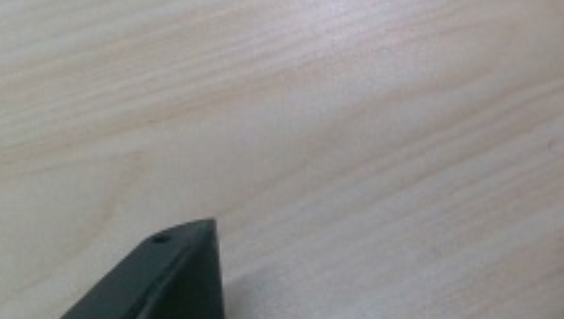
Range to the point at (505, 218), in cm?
13.3 cm.
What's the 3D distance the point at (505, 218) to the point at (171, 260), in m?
0.086 m.
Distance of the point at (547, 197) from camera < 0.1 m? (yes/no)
No.
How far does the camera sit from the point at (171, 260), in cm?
8.4 cm.
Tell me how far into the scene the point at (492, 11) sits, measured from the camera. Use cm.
17.5 cm.
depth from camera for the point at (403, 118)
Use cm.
15.4 cm.
